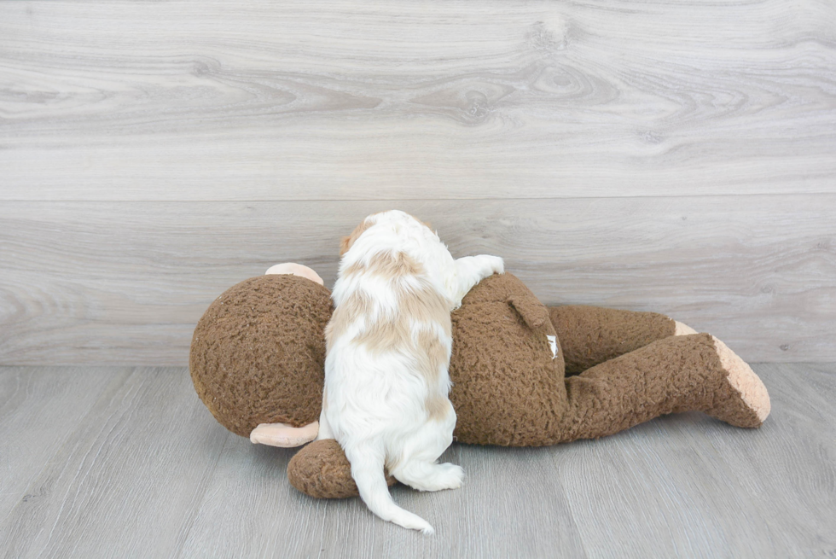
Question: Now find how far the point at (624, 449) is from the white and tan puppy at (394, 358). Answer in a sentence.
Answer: Measured in 3D, the distance from the white and tan puppy at (394, 358) to the point at (624, 449) is 33.8 cm.

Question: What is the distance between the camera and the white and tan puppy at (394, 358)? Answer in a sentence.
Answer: From the look of it, the white and tan puppy at (394, 358) is 95.5 cm from the camera.

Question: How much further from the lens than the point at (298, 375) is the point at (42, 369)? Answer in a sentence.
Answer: The point at (42, 369) sits deeper in the scene than the point at (298, 375), by 29.1 cm.

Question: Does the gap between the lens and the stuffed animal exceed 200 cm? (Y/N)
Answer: N.

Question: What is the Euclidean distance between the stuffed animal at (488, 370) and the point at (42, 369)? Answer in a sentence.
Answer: The point at (42, 369) lies at a distance from the stuffed animal at (488, 370) of about 73.8 cm.

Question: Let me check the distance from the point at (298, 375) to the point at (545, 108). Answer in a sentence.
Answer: Taking depth into account, the point at (298, 375) and the point at (545, 108) are 50.3 cm apart.

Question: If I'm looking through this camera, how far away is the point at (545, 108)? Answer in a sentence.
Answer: The z-distance from the camera to the point at (545, 108) is 118.1 cm.

